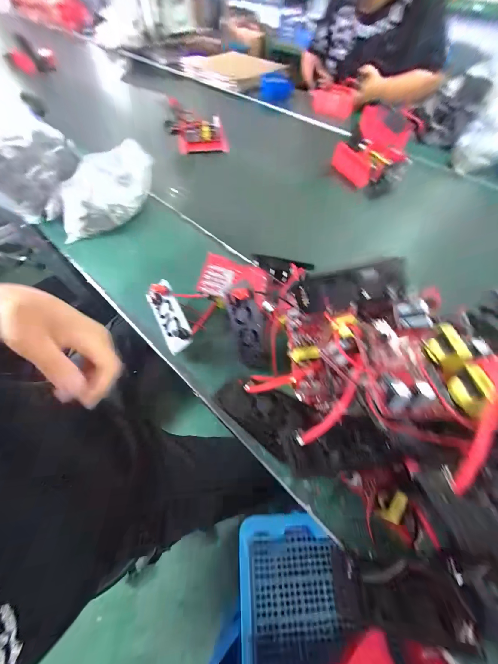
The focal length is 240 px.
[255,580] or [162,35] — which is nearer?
[255,580]

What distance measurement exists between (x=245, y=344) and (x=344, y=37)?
4.222 feet

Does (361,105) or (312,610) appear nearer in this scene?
(312,610)

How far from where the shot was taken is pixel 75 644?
2.238ft

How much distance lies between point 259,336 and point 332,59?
3.956 ft

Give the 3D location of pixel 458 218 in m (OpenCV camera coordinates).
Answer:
(0.661, -0.357, 0.743)

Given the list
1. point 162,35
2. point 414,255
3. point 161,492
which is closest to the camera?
point 161,492

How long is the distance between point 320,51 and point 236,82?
0.389 m

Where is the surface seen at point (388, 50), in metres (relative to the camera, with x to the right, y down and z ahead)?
(0.512, -1.029, 0.860)

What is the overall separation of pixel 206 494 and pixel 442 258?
0.983m

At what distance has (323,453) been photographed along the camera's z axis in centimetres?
25.4

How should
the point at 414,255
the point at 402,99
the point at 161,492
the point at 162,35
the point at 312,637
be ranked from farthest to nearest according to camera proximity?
the point at 162,35 > the point at 402,99 > the point at 414,255 > the point at 312,637 > the point at 161,492

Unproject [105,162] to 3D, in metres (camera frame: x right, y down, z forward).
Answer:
(-0.361, -0.425, 0.592)

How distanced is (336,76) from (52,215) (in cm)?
122.5

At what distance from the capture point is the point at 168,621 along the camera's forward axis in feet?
2.391

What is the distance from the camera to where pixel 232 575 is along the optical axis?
32.20 inches

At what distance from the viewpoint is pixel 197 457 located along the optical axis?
0.502 m

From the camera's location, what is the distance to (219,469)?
1.628 ft

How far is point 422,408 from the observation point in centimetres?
20.6

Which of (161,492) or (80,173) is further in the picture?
(80,173)

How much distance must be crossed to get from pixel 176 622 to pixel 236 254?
3.638ft

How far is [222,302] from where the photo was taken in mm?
449

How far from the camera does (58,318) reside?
0.232 meters
